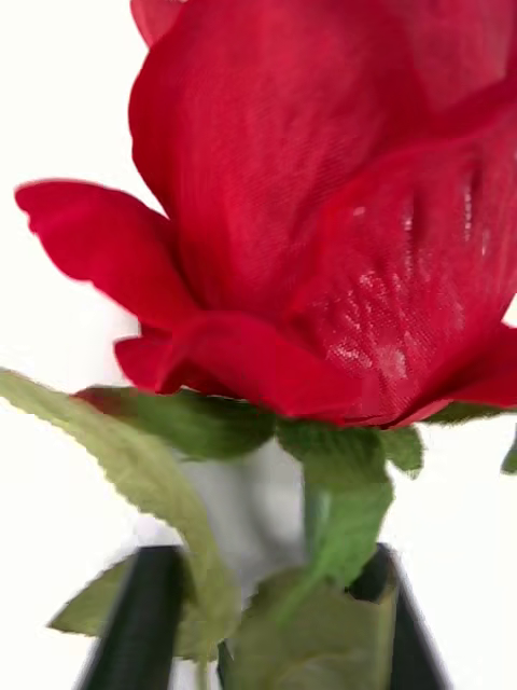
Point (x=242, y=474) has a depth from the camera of 9.2 centimeters.
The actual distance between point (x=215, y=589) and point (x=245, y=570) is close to 0.7 centimeters.
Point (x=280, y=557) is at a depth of 9.1 centimeters.
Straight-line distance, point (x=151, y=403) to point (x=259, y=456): 2.6 centimeters.
